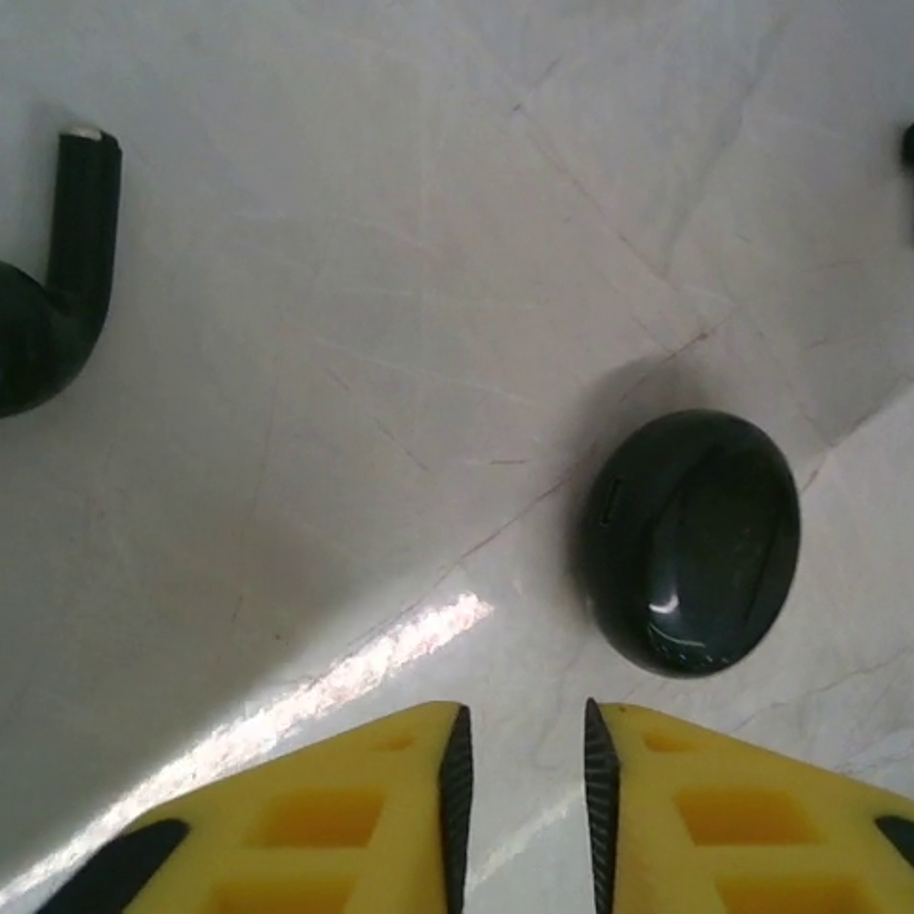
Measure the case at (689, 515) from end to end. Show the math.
Real size ~ 4.6 cm
Edges: (689, 412), (689, 675)
Size in the image = 675 - 412 = 263 px
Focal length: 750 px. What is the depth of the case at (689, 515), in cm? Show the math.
Distance from the camera = focal length * real size / size in the image = 750 * 4.6 / 263 = 13.1 cm
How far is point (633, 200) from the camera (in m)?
0.134
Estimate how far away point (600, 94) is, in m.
0.127
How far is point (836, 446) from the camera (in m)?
0.186
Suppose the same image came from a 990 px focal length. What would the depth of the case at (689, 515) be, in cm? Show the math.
Distance from the camera = focal length * real size / size in the image = 990 * 4.6 / 263 = 17.3 cm
